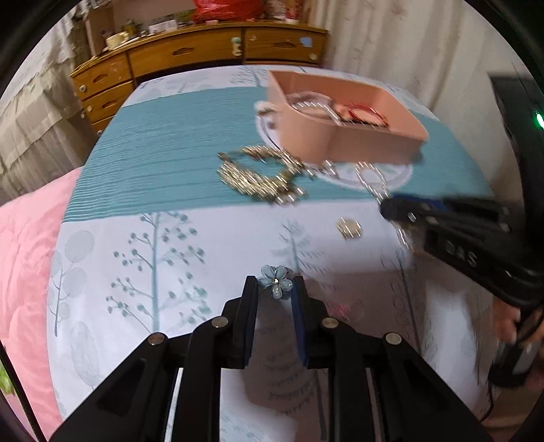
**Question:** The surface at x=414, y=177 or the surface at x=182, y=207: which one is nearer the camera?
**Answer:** The surface at x=182, y=207

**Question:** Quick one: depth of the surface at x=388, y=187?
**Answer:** About 19 cm

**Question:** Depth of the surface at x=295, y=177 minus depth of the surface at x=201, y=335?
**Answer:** About 12 cm

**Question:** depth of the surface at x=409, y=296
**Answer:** About 13 cm

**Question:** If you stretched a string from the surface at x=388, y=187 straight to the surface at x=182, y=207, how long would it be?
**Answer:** About 19 cm

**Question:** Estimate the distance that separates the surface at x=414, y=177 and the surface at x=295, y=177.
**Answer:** About 15 cm

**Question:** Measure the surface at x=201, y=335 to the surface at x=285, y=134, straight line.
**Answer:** About 18 cm

